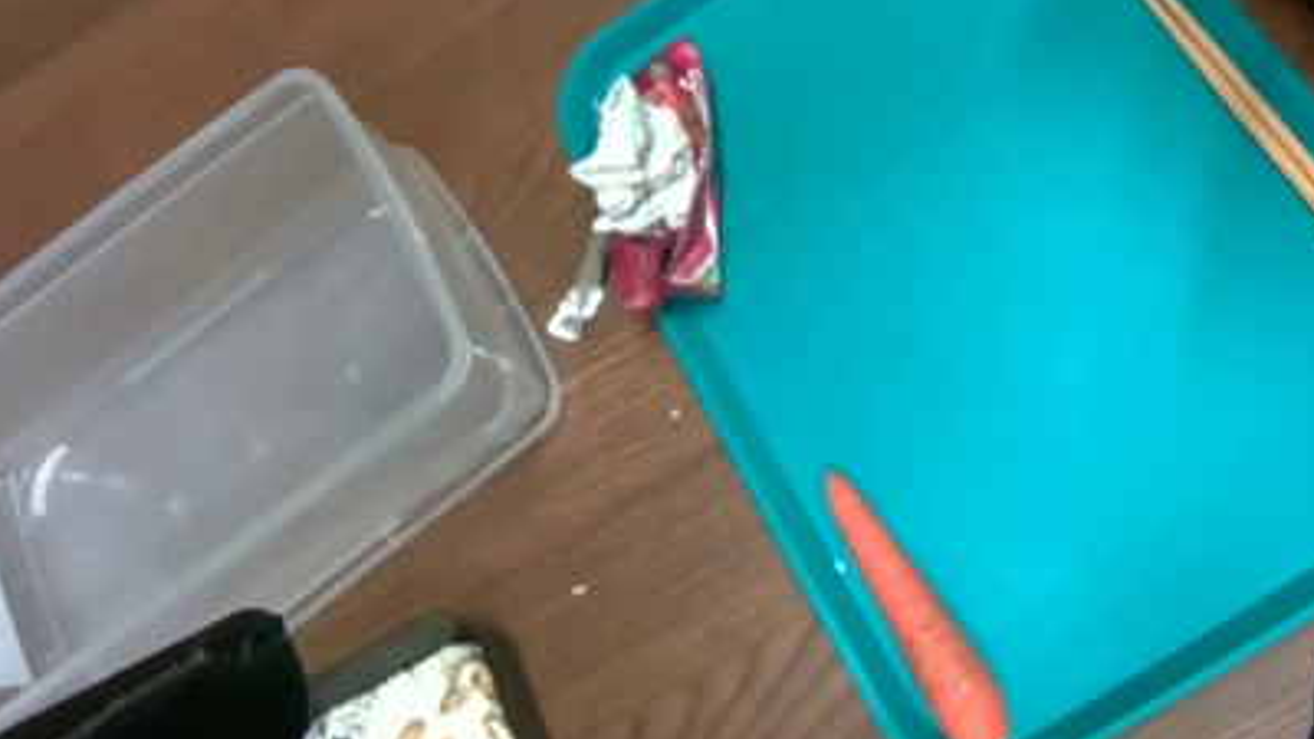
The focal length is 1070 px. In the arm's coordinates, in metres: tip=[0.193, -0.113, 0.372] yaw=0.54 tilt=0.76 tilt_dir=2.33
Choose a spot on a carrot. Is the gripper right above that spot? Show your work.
Carrot: at (957, 684)
Spot straight below the gripper: (993, 623)
Offset right in the image ≈ -0.014 m
Offset up in the image ≈ -0.023 m
Image right, in the arm's axes = (cos(yaw), sin(yaw)) = (cos(0.54), sin(0.54)) = (0.858, 0.514)
Image up, in the arm's axes = (-sin(yaw), cos(yaw)) = (-0.514, 0.858)
Move = offset right × image right + offset up × image up = -0.014 × (0.858, 0.514) + (-0.023) × (-0.514, 0.858) = (0.000, -0.027) m
Target = tip + move = (0.193, -0.113) + (0.000, -0.027) = (0.193, -0.140) m
Distance to move = √(0.000² + (-0.027)²) = 0.027 m
Lined up (within 0.02 m)? 0.027 ≥ 0.02, so no
